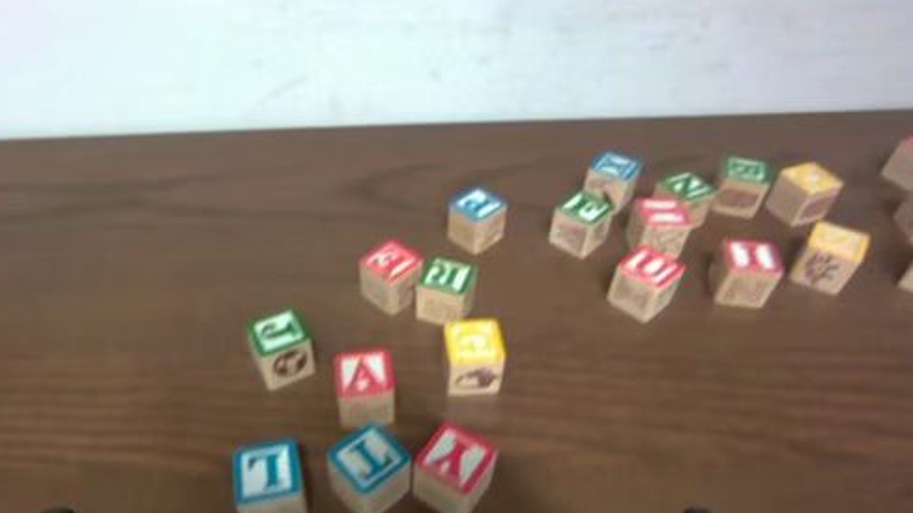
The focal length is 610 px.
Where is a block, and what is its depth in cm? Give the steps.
Pixel: (455, 459)
Opposite edges: (430, 507), (476, 435)
Size in pixels = sqrt((476 - 430)**2 + (507 - 435)**2) = 85 px
Physical size ~ 4.3 cm
Distance from the camera = focal length * physical size / size in pixels = 610 * 4.3 / 85 = 30.9 cm
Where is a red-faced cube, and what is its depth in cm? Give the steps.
Pixel: (747, 264)
Opposite edges: (743, 305), (749, 241)
Size in pixels = sqrt((749 - 743)**2 + (305 - 241)**2) = 64 px
Physical size ~ 4.0 cm
Distance from the camera = focal length * physical size / size in pixels = 610 * 4.0 / 64 = 38.1 cm
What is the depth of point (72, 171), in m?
0.53
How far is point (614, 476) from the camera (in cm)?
31.1
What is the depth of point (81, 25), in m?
0.51
